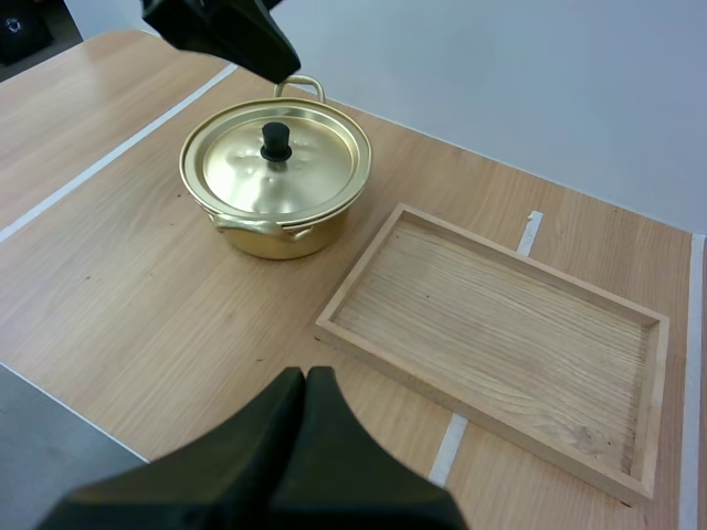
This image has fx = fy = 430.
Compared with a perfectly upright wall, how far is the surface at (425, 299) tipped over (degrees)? 90 degrees
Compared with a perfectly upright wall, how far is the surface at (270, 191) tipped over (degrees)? 83 degrees
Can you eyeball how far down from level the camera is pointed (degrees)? 53 degrees
